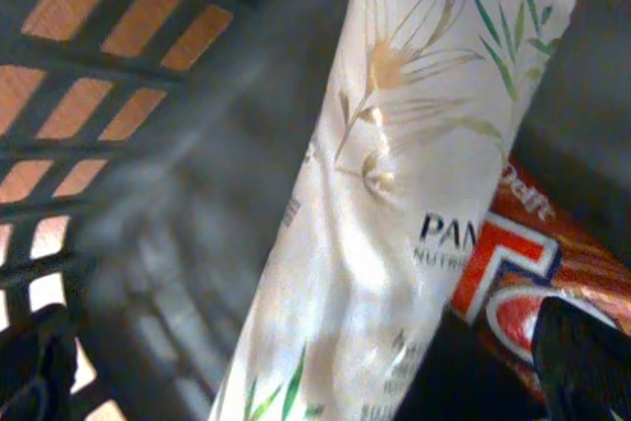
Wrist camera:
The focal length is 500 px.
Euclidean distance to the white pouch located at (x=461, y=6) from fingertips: 7 cm
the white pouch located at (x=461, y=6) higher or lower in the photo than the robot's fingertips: higher
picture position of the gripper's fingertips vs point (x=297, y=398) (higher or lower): higher
